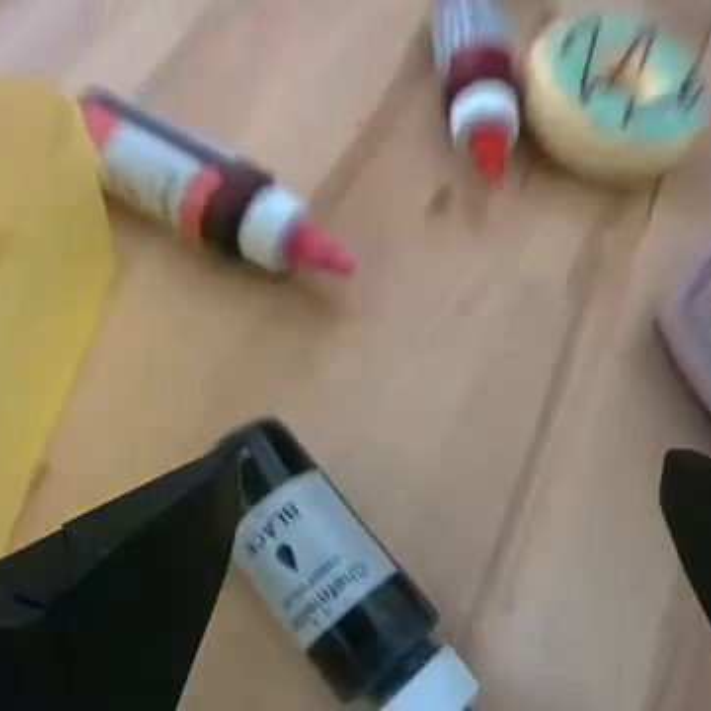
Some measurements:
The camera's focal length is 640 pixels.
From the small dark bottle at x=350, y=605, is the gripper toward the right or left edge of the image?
Right
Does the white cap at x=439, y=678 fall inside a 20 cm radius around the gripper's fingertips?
Yes
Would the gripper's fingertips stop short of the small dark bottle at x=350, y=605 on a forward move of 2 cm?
Yes
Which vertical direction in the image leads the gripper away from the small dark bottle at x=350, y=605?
Up
